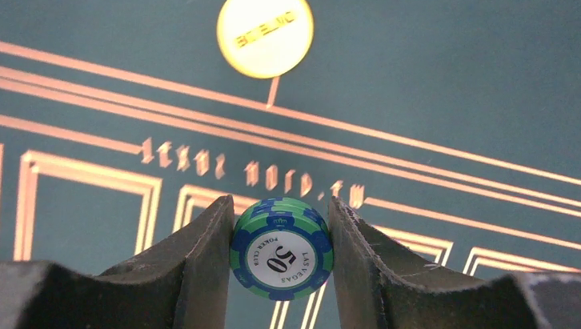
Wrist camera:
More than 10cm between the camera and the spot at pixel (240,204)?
Yes.
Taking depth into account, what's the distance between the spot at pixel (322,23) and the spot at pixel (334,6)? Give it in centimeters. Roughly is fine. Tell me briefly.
Just about 1cm.
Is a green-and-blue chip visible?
Yes.
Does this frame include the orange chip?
No.
